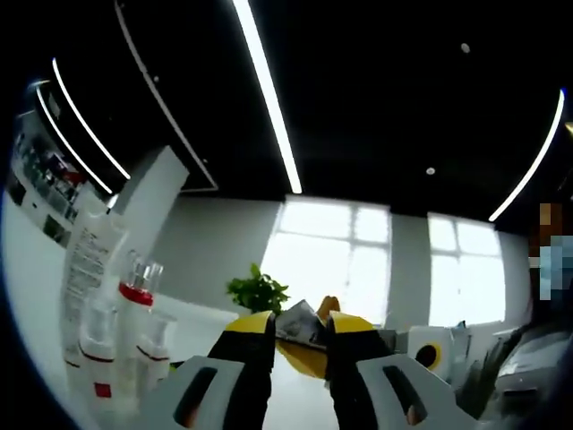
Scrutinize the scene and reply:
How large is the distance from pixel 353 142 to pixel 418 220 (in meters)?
1.57

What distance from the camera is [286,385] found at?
0.28m

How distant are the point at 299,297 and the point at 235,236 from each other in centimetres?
135.9

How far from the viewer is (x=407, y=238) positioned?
2427 mm

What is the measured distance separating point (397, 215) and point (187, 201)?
3.90m

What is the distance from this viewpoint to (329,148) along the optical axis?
240.5 cm

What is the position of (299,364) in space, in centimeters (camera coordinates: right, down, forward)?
(0.3, 10.2, 11.4)

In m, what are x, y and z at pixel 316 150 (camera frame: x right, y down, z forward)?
(0.284, -1.040, 2.487)

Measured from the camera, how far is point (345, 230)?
272.2cm

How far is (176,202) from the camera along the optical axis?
345.9 cm

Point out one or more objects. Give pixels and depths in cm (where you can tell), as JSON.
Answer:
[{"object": "green plant", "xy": [258, 291], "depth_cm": 94.3}, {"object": "yellow circle", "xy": [430, 355], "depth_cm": 10.6}, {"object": "tall white tube", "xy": [89, 260]}]

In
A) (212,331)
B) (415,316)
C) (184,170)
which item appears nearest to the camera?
(212,331)

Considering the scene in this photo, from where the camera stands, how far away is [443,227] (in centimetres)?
237.8

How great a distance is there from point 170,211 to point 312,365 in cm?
418.7

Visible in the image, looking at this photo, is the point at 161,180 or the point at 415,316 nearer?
the point at 415,316

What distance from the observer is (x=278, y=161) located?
280.5cm

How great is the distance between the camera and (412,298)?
6.542 feet

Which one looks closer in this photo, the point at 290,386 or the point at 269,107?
the point at 290,386
